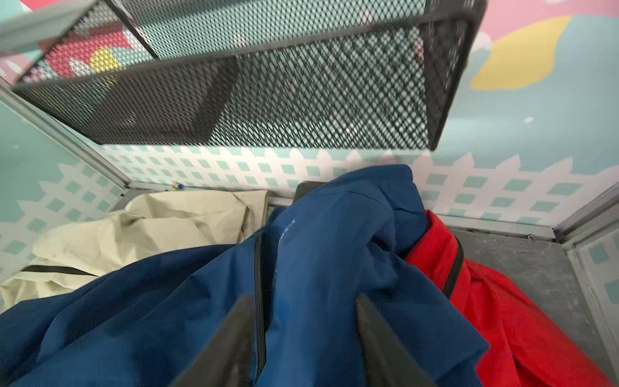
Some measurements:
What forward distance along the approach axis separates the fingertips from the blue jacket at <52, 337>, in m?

approximately 0.034 metres

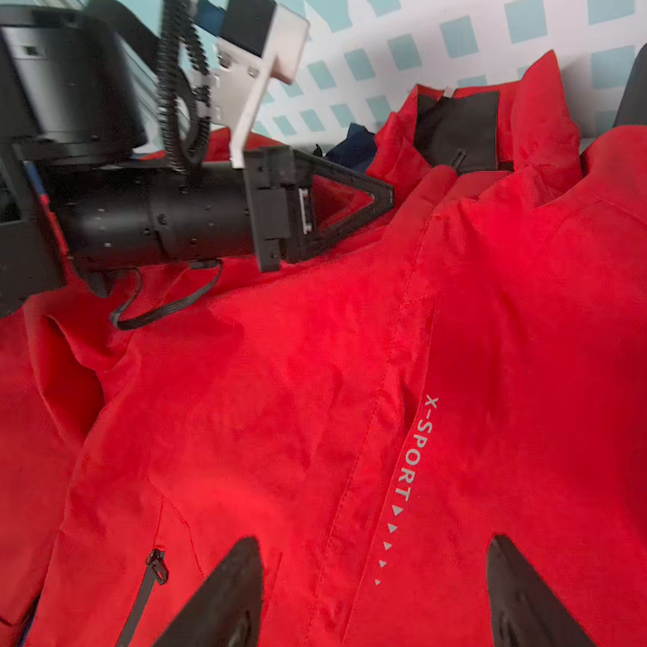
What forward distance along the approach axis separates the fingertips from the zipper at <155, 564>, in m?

approximately 0.138 metres

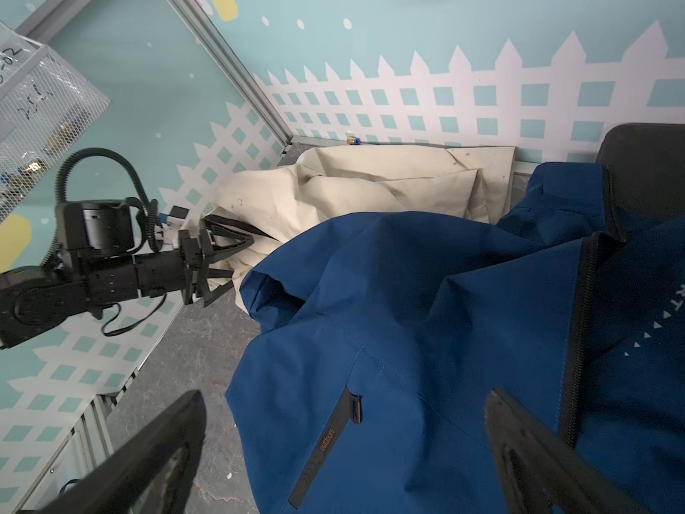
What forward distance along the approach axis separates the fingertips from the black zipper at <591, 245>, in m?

approximately 0.124 metres

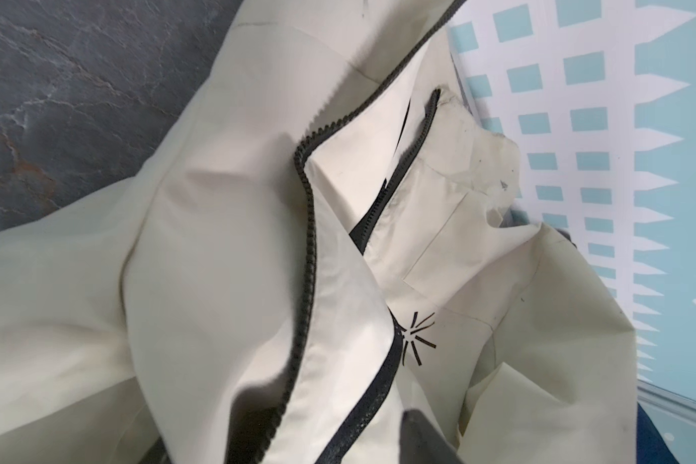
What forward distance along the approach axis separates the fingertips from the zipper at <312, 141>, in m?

approximately 0.088 metres

